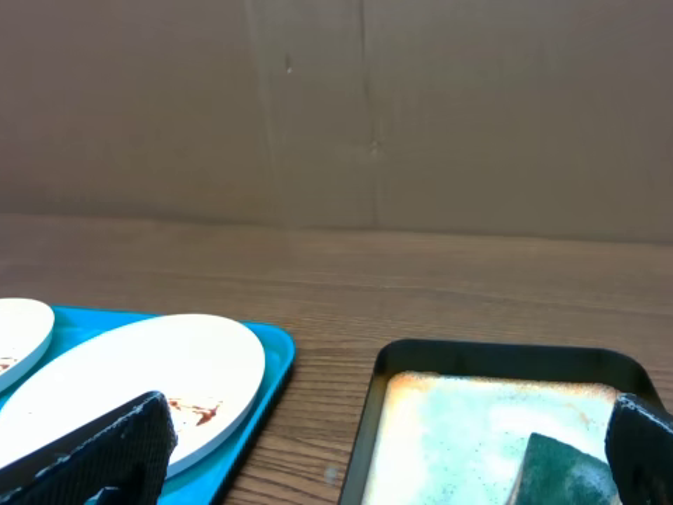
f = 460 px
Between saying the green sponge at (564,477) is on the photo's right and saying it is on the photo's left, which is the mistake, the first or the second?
the second
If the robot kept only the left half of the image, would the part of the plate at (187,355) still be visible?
yes
